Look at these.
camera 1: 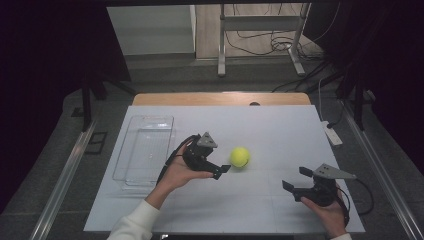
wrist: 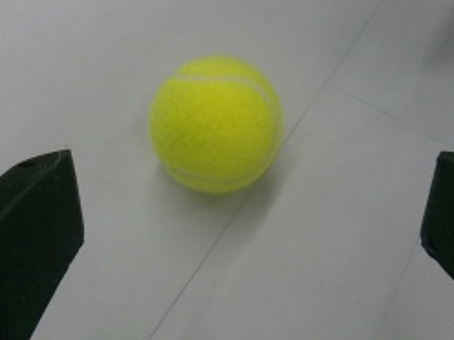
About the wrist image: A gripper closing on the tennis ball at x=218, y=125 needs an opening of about 0.06 metres.
